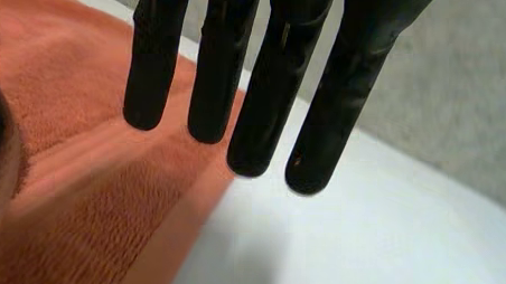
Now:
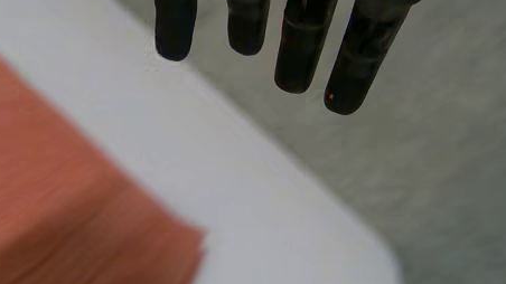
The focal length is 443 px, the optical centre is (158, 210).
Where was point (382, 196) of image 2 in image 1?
[481, 147]
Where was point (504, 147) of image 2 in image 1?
out of view
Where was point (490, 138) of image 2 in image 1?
out of view
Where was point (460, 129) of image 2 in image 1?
out of view
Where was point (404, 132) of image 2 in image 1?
[493, 67]
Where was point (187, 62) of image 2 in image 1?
hidden
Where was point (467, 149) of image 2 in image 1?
out of view
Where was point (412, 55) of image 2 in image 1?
out of view
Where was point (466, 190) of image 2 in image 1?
out of view
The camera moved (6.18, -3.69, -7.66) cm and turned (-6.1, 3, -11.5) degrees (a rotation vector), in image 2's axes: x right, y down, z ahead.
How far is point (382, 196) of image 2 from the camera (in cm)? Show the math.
In image 1: (481, 147)
Lens distortion: small
Without the rotation = (481, 147) rotated by (6.1, -3, 11.5) degrees = (461, 164)
Parallax in x = 461 − 382 = 79 px
Pixels from centre = 461 − 158 = 303 px
Depth = (focal length × move right − pixels from centre × move ahead) ÷ parallax = (443 × 6.18 − 303 × (-7.66)) ÷ 79 = (2737.74 − (-2320.98)) ÷ 79 = 5058.72 ÷ 79 = 64.0 cm
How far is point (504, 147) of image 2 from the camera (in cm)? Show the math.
In image 1: out of view, so can't triangulate
Estimated depth ≈ 54.7 cm
